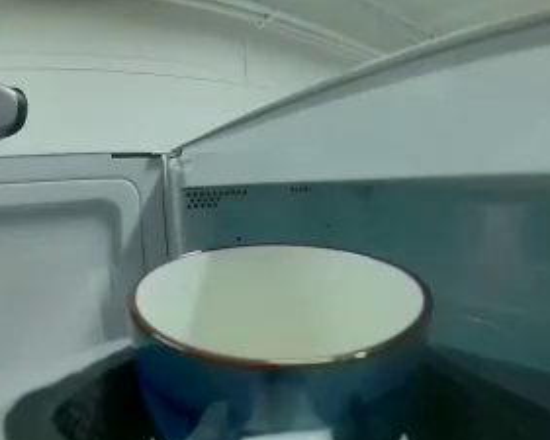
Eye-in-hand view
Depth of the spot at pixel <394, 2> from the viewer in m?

3.82

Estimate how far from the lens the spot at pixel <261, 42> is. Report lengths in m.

3.33

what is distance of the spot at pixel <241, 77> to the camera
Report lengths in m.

3.26

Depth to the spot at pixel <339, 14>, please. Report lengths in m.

3.81

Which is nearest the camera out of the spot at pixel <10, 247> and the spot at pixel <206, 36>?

spot at pixel <10, 247>

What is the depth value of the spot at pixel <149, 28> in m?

2.65

